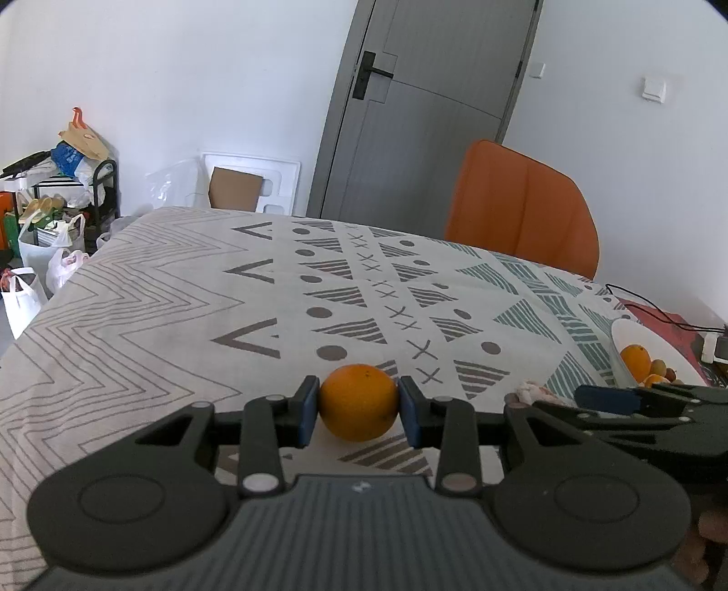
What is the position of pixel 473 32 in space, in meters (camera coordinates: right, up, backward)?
(0.538, 1.293, -1.161)

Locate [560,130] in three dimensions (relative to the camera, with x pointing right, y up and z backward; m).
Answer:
(0.844, 0.736, -1.115)

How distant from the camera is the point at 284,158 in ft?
4.66

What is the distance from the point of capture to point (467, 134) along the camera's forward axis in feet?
4.83

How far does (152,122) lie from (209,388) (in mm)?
1600

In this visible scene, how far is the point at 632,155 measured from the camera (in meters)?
0.78

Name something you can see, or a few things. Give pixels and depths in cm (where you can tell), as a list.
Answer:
- black cable (646, 309)
- table (182, 296): 22.2 cm
- rack (96, 200): 111.5 cm

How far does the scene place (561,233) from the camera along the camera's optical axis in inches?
28.92

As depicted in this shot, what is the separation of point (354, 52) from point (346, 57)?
1.73 inches

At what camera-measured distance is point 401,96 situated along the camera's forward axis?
1.33 m

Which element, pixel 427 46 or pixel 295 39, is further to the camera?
pixel 427 46

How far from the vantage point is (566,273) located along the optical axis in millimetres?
487

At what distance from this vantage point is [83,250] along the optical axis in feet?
3.52

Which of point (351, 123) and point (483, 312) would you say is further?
point (351, 123)

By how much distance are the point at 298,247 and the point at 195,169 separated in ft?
4.01

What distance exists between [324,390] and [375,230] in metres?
0.30

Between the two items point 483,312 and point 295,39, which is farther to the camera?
point 295,39

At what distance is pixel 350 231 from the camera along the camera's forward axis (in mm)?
388
